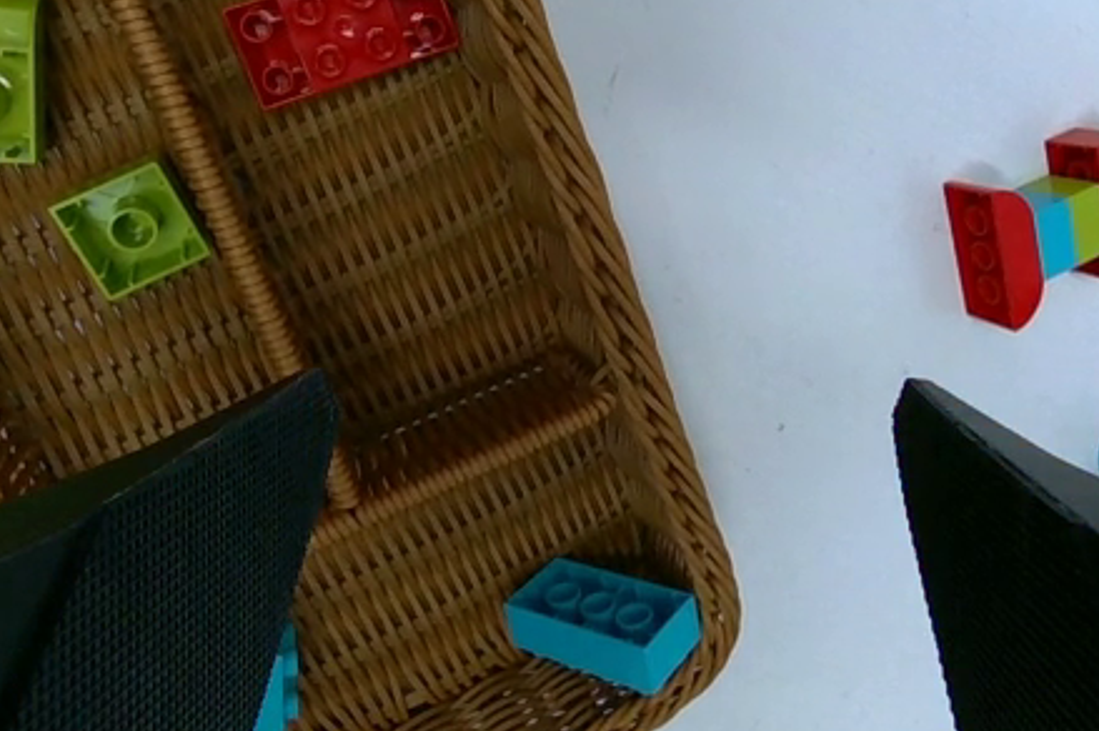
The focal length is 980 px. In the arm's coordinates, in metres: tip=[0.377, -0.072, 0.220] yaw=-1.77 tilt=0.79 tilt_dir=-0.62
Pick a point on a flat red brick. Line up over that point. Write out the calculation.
Flat red brick: at (341, 28)
Spot straight below the gripper: (409, 227)
Gap right in the picture: about -0.021 m
Gap up in the picture: about 0.064 m
Picture right, in the arm's axes = (cos(yaw), sin(yaw)) = (cos(-1.77), sin(-1.77)) = (-0.198, -0.980)
Picture up, in the arm's axes = (-sin(yaw), cos(yaw)) = (0.980, -0.198)
Move = gap right * picture right + gap up * picture up = -0.021 * (-0.198, -0.980) + 0.064 * (0.980, -0.198) = (0.067, 0.008) m
Target = tip + move = (0.377, -0.072) + (0.067, 0.008) = (0.444, -0.064) m
Distance to move = sqrt(0.067^2 + 0.008^2) = 0.067 m
Already lined up (within 0.02 m)? 0.067 >= 0.02, so no
